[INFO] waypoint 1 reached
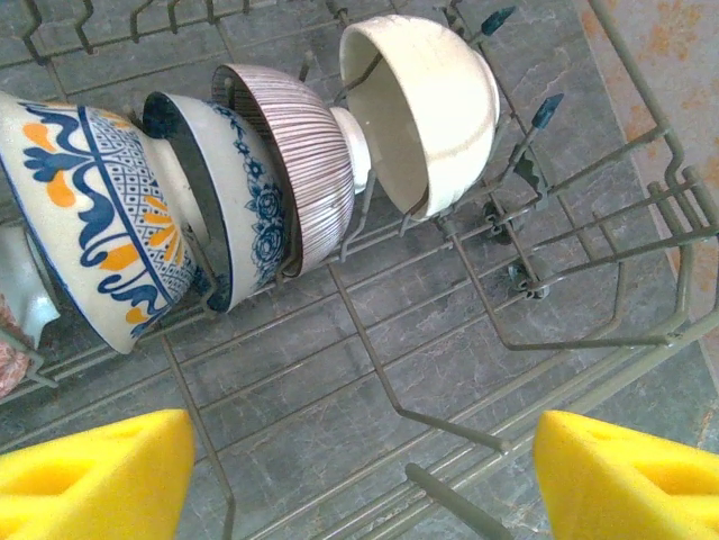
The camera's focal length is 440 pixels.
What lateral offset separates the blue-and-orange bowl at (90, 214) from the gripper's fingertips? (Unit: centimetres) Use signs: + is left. +9.8
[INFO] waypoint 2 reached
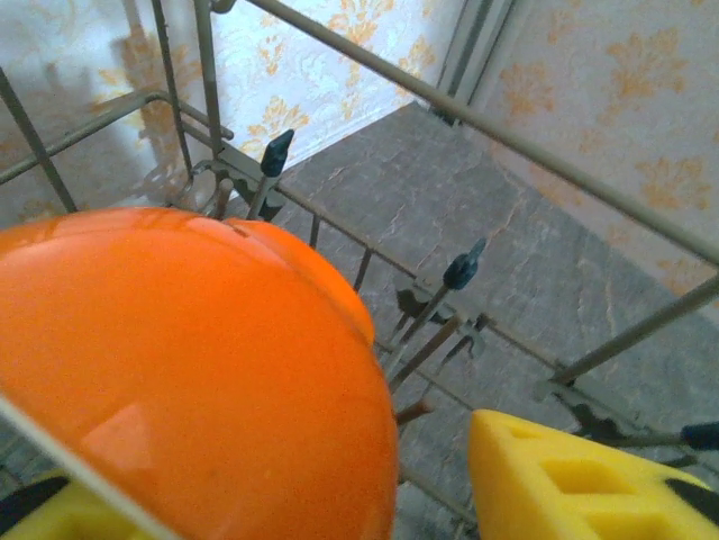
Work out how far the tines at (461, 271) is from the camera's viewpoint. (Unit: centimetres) 15.0
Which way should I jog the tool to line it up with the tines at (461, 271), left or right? right
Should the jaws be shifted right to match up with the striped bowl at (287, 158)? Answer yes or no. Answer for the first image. no
